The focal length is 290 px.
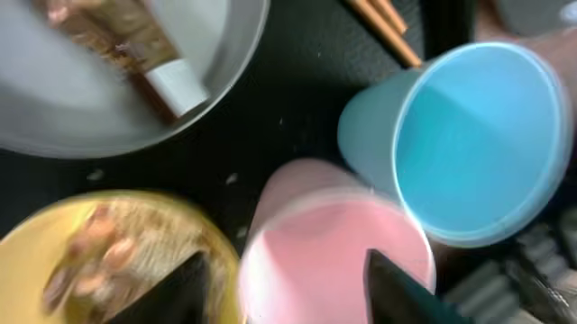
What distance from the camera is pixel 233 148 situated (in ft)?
0.588

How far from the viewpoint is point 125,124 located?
157mm

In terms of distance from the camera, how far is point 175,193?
0.583 feet

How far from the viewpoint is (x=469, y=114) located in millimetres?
144

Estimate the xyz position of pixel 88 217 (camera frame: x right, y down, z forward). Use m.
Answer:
(-0.112, 0.031, 0.162)

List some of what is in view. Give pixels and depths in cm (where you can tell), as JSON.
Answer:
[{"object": "pink cup", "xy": [334, 252]}, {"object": "yellow bowl", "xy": [81, 261], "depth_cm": 16.4}]

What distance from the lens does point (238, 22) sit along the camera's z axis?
6.25 inches

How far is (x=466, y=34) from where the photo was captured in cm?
17.6

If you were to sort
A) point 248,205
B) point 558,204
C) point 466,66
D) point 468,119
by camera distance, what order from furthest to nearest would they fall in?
point 558,204, point 248,205, point 468,119, point 466,66

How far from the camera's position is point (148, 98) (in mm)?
142

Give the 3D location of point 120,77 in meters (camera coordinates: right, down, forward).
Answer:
(-0.092, -0.046, 0.159)

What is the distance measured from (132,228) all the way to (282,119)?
0.356ft

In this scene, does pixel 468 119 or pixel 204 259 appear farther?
pixel 468 119

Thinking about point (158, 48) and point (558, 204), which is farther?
point (558, 204)

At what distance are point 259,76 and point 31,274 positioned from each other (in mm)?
161

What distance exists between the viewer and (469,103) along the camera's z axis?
14.1cm

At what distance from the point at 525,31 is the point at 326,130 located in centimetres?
15.3

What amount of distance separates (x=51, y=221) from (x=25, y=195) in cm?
3.7
